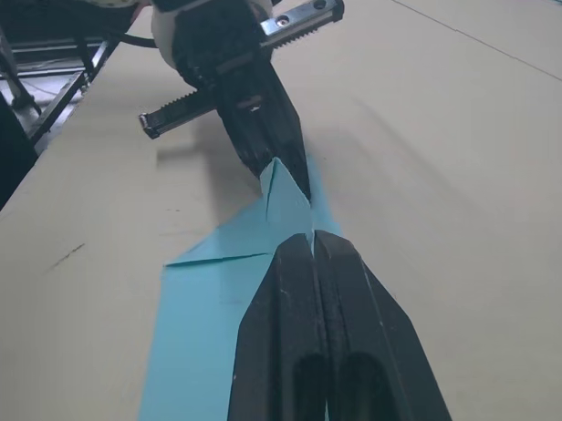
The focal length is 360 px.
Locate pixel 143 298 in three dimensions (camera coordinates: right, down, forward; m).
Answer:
(-0.052, 0.033, 0.135)

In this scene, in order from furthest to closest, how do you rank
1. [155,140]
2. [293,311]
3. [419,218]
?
[155,140] > [419,218] > [293,311]

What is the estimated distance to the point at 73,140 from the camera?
224 mm

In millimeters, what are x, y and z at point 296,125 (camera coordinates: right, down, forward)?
(7, -41, 171)

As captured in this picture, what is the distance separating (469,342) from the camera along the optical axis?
4.70 inches

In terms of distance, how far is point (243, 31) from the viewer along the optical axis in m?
0.167

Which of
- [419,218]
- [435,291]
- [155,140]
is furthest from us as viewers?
[155,140]

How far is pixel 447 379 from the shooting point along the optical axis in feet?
0.362

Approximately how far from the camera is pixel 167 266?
5.74 inches

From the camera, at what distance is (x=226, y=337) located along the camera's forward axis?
0.122 m

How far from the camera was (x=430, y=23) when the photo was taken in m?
0.428

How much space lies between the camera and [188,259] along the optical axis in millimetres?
148

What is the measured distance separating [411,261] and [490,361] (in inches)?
1.75

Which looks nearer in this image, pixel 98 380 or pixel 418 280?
pixel 98 380

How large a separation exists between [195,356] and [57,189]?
0.128m

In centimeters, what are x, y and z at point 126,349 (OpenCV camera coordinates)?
(-5.2, 4.7, 12.0)

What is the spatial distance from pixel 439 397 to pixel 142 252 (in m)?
0.128

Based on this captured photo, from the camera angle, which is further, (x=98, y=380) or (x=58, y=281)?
(x=58, y=281)

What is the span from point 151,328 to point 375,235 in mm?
97

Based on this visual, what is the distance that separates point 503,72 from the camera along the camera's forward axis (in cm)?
30.4

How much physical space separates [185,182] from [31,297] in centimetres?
8.4

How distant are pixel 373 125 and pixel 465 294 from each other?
13.3cm

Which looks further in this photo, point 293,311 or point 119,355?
point 119,355
